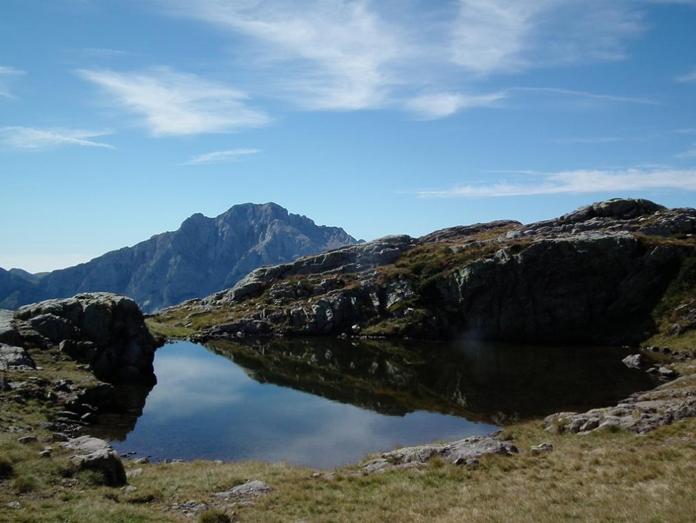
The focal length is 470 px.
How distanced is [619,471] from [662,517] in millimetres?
7784

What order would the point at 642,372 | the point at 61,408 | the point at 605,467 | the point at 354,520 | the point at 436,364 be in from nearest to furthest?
1. the point at 354,520
2. the point at 605,467
3. the point at 61,408
4. the point at 642,372
5. the point at 436,364

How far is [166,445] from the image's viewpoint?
3919 cm

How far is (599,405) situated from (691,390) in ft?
27.2

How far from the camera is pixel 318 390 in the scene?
204ft

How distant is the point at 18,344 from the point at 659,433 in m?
60.1

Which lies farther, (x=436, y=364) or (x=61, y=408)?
(x=436, y=364)

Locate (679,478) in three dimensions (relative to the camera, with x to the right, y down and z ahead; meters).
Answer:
(13.53, 8.84, 19.06)

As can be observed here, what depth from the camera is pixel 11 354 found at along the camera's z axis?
155 feet

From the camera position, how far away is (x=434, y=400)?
2126 inches

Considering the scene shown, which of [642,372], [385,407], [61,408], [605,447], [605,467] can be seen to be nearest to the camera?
[605,467]

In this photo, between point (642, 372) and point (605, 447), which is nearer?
point (605, 447)

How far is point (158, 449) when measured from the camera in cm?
3797

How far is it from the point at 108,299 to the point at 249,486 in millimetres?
53635

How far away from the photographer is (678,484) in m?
18.1

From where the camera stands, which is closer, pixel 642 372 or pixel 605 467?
pixel 605 467

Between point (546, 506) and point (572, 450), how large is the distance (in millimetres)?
11786

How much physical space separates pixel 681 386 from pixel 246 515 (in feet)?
153

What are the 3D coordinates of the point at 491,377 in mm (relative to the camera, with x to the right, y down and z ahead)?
(19720, 15907, 64125)

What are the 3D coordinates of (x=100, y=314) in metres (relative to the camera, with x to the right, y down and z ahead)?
(-33.97, 7.25, 64.19)

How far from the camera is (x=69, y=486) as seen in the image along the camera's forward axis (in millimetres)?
21453

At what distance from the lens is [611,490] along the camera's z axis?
18984 millimetres

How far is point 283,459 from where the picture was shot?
35.8 metres
